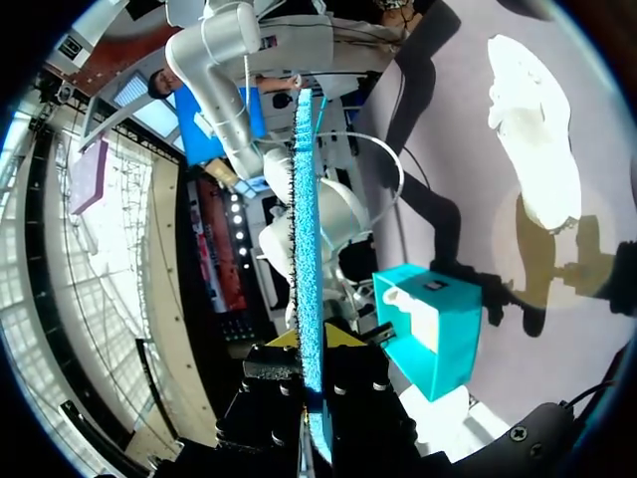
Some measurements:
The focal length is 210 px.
Between the shoebox at column 439, row 330 and the spot at pixel column 349, row 165, the nearer to the camera turns out to be the shoebox at column 439, row 330.
The range from the camera to the spot at pixel column 169, row 300 is 4.52 m.
Looking at the spot at pixel column 261, row 129 and the spot at pixel column 248, row 207, the camera sits closer to the spot at pixel column 261, row 129.
The spot at pixel column 234, row 232 has a depth from the camera of 5.89 m.
The actual distance between the spot at pixel column 234, row 232 and the shoebox at column 439, row 330 is close to 6.17 m.
The depth at the spot at pixel column 193, row 244 is 5.64 m.
In camera coordinates, the spot at pixel column 471, row 317 has a depth of 0.35 m.
